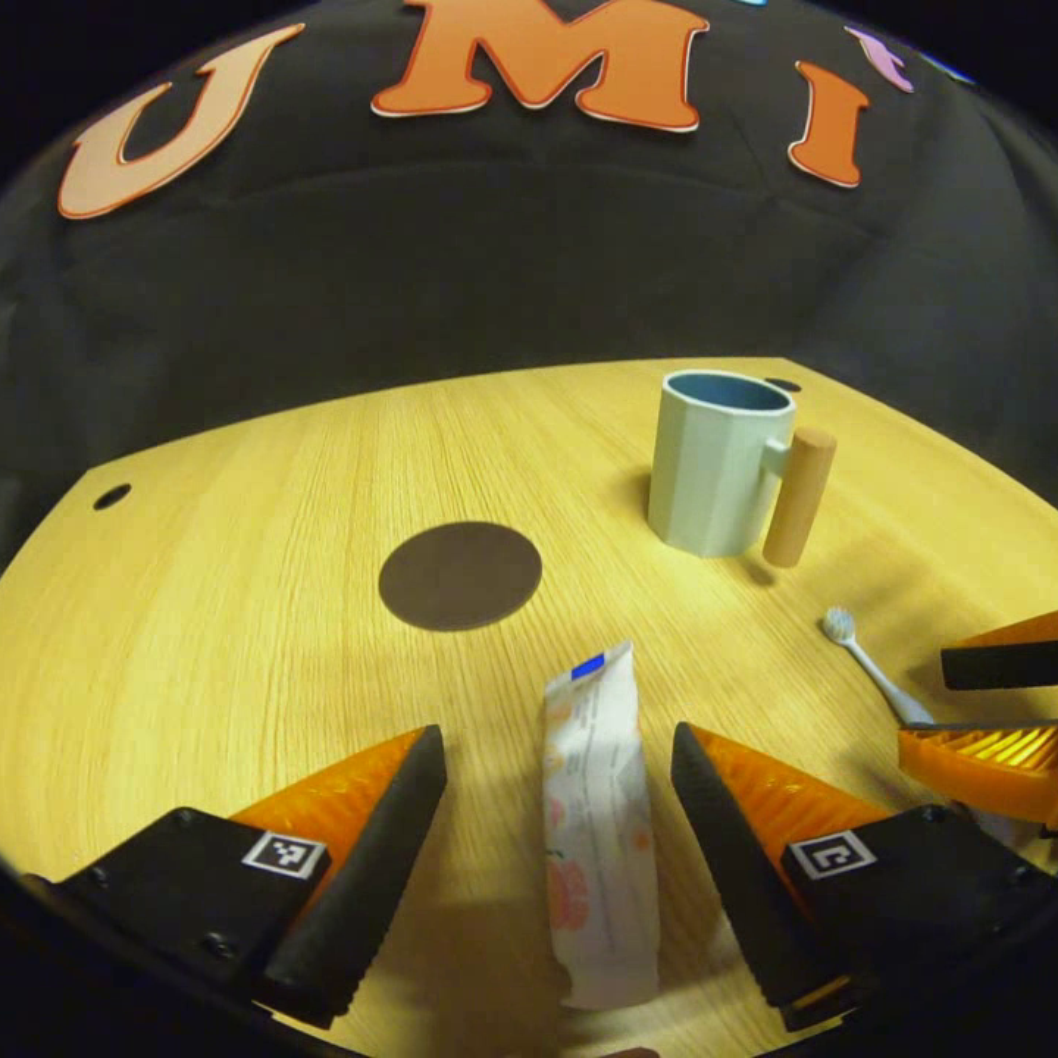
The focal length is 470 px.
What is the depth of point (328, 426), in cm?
43.0
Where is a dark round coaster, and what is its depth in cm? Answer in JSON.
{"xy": [460, 573], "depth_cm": 26.2}
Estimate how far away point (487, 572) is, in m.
0.26
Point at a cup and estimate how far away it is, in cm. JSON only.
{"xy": [716, 460], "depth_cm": 22.4}
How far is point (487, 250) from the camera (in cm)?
40.7
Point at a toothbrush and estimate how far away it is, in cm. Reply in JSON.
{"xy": [870, 661], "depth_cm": 19.7}
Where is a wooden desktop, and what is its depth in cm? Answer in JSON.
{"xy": [206, 645], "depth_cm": 21.4}
